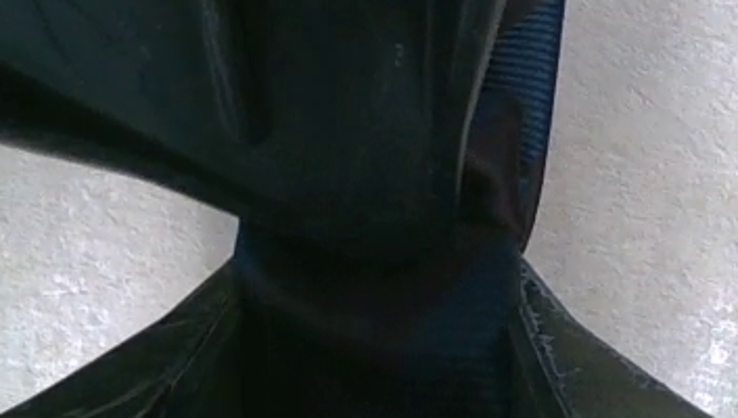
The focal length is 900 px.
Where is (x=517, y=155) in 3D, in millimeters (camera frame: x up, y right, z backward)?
(9, 24, -142)

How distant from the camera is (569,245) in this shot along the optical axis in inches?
6.06

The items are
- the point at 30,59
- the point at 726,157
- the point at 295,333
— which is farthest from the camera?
the point at 726,157

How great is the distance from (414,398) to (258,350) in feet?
0.071

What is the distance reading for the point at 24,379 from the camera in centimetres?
16.8

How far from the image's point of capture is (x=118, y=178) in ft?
0.521

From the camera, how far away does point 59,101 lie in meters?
0.092

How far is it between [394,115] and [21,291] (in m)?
0.096

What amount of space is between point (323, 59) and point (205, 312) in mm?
38

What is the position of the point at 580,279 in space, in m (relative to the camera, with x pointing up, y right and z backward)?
(-0.012, 0.036, -0.155)

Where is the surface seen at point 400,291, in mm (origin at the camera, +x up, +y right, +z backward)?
(-11, 4, -122)

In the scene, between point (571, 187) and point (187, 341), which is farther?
point (571, 187)

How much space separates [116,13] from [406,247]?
53 millimetres

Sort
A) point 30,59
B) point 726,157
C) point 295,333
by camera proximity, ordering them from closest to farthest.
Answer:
point 30,59 < point 295,333 < point 726,157

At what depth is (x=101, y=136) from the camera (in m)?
0.096

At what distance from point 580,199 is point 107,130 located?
0.085 meters

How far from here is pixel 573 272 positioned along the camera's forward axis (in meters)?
0.155

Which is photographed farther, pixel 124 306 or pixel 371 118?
pixel 124 306

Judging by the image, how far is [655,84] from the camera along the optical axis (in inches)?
5.78

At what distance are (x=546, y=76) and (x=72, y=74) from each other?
8.2cm

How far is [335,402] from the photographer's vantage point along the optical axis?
12.3 centimetres

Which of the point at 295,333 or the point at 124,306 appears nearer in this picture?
the point at 295,333

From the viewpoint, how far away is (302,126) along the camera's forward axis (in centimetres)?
9.8
